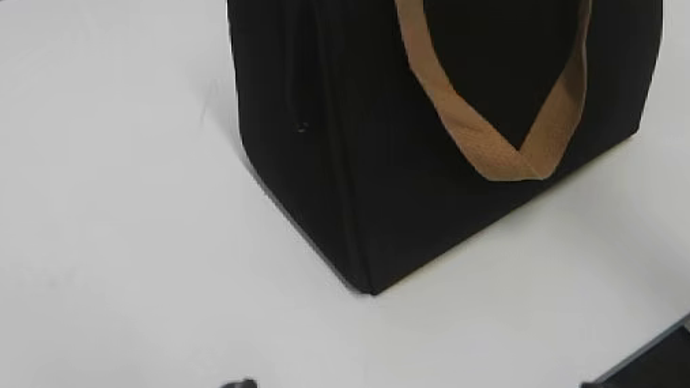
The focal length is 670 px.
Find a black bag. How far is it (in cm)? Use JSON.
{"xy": [376, 153], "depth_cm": 33.8}
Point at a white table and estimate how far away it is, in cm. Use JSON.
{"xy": [117, 262], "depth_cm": 41.0}
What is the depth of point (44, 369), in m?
0.364
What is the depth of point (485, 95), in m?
0.349
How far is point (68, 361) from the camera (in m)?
0.367
